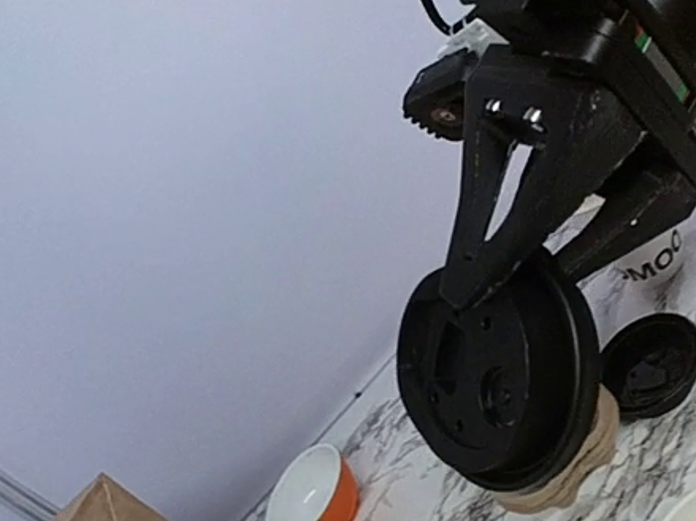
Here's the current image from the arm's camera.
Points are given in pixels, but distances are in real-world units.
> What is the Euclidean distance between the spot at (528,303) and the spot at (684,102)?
Best guess: 7.6 centimeters.
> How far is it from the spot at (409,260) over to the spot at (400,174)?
Estimated: 11.3 centimeters.
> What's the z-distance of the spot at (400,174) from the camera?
The camera is 67.5 centimeters from the spot at (400,174).
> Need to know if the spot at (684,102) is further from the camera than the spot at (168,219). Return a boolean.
false
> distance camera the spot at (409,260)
70.0 centimeters.
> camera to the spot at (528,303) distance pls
Approximately 14.9 centimeters.
